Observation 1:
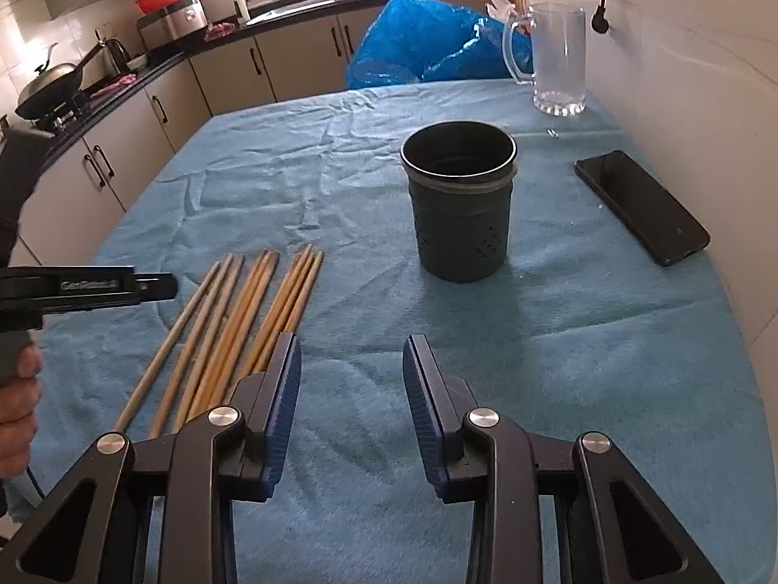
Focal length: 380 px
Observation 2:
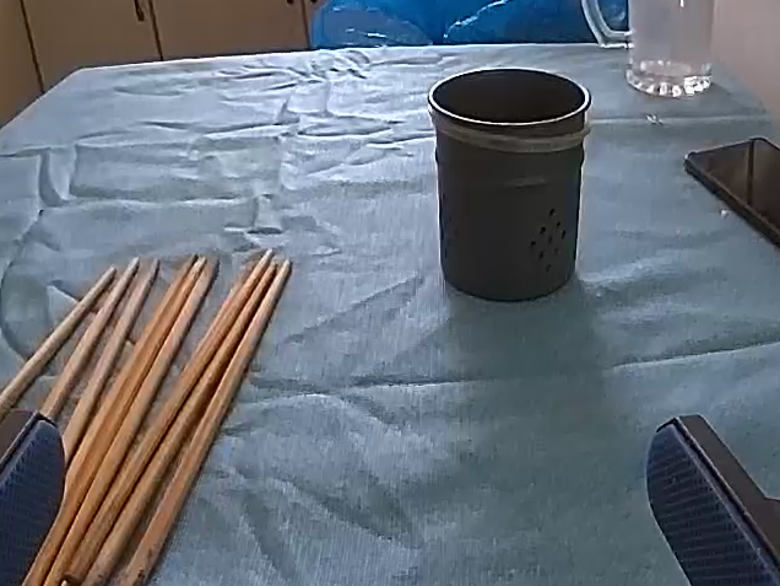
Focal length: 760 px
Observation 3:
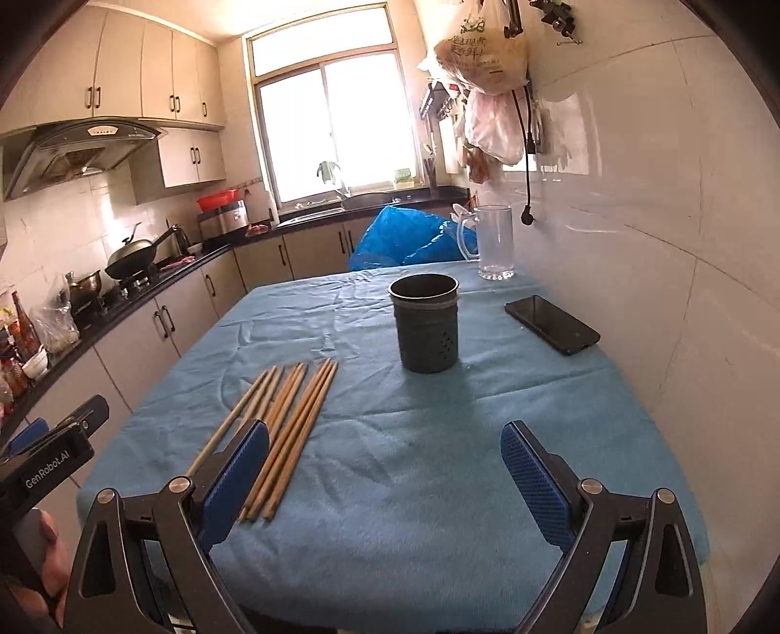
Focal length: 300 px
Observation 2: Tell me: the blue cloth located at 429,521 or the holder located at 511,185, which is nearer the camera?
The blue cloth.

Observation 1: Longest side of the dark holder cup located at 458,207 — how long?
13cm.

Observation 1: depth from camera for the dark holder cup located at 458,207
24cm.

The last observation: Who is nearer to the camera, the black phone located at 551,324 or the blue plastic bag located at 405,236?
The black phone.

